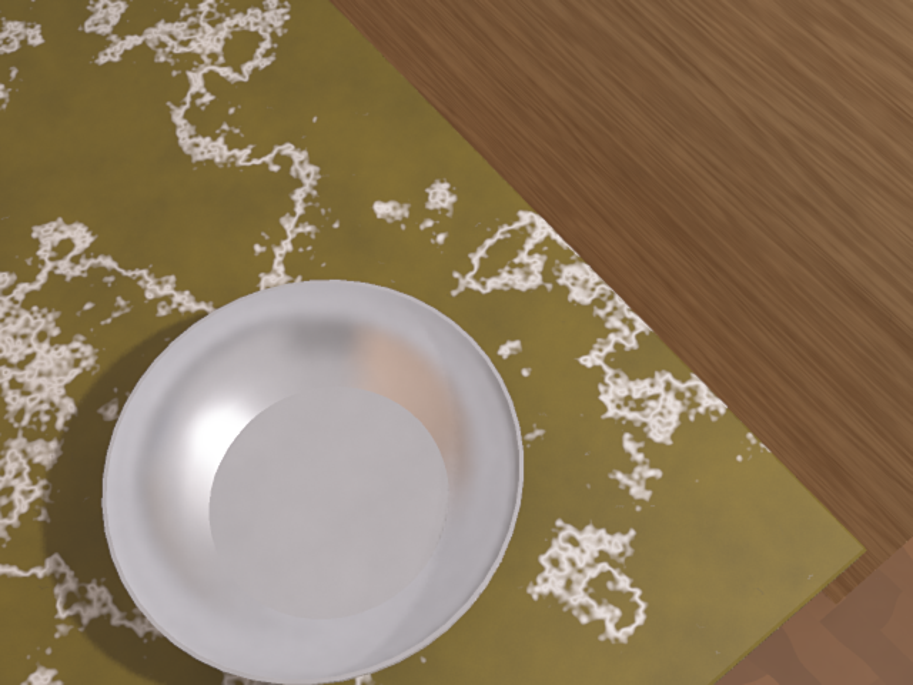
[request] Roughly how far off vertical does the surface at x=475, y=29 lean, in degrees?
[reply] 0 deg
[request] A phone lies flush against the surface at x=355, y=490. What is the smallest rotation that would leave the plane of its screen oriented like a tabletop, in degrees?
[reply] 0 deg
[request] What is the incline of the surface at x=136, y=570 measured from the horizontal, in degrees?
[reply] 69 deg
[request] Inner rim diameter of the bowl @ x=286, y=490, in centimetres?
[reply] 23.1 centimeters
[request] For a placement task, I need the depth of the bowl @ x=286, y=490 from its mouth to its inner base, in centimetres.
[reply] 5.8 centimeters
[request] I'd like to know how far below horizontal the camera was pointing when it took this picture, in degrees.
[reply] 64 deg
